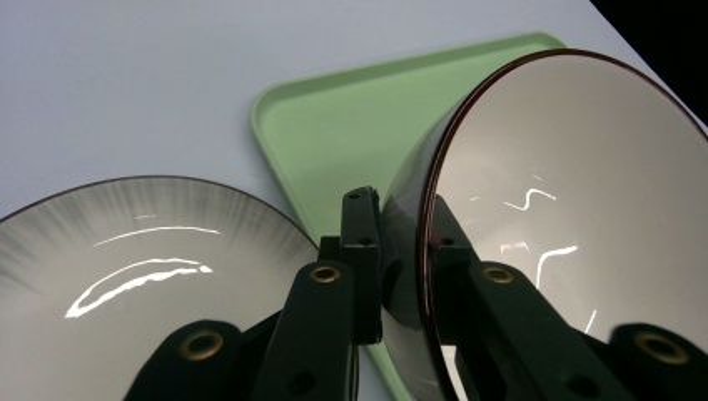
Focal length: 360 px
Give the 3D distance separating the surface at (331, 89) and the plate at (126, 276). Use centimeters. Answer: 19.1
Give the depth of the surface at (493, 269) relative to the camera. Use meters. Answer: 0.070
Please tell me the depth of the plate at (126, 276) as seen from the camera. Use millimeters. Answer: 182
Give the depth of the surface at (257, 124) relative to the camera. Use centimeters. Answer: 24.7
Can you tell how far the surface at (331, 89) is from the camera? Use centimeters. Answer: 28.7
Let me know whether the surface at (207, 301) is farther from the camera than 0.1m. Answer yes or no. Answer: Yes.
